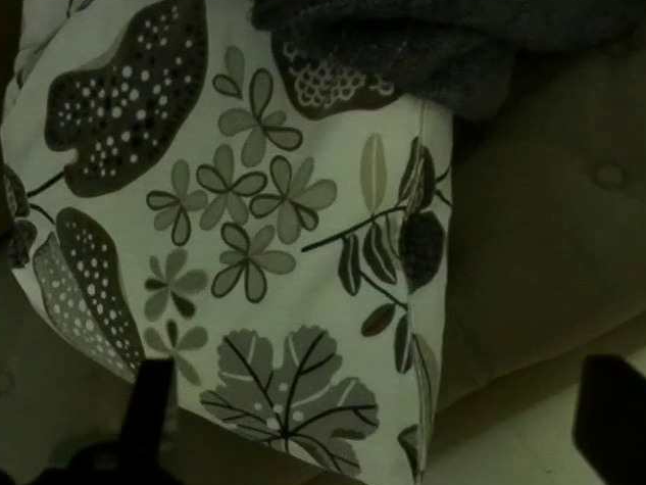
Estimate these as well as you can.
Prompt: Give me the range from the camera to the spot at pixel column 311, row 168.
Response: 18.2 inches or so.

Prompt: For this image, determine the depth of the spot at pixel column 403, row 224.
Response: 19.4 inches.

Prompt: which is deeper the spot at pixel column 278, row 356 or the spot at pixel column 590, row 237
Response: Probably the spot at pixel column 590, row 237.

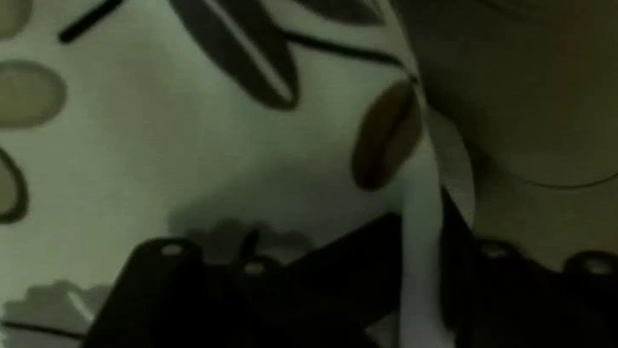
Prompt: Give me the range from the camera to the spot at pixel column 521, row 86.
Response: 15.4 inches or so.

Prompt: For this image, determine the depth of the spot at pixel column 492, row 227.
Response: 18.7 inches.

